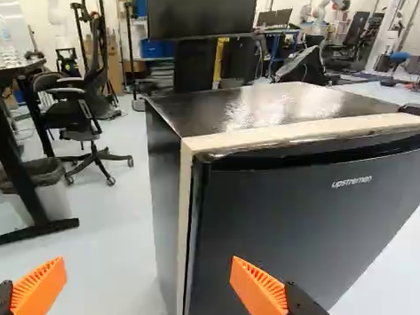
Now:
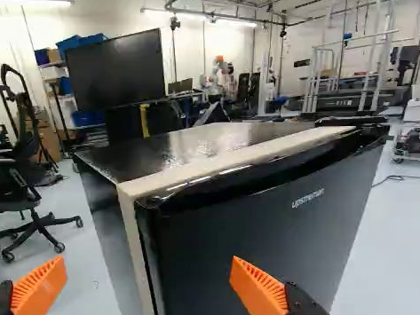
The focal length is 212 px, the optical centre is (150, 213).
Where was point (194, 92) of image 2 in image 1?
[290, 28]
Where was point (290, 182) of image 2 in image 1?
[336, 164]
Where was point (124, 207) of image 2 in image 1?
[184, 159]
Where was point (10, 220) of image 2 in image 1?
[72, 148]
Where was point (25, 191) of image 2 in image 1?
[89, 123]
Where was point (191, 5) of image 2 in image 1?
out of view
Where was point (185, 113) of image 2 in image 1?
[270, 54]
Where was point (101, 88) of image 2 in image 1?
[178, 13]
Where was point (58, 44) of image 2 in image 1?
out of view
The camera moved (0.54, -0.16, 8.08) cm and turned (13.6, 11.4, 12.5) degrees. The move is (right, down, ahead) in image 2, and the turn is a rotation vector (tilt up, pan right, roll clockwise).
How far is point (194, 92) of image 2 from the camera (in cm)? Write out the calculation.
Same point in image 1: (290, 28)
Lens distortion: too large to triangulate
Estimated depth: about 646.6 cm
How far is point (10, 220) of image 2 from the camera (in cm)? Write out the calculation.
Same point in image 1: (72, 148)
Lens distortion: small
With the camera's turn undone = (72, 148) rotated by (-13.6, -11.4, -12.5) degrees = (16, 220)
Shift in x = 16 - 10 = 6 px, too small to triangulate
Estimated depth: about 222.9 cm
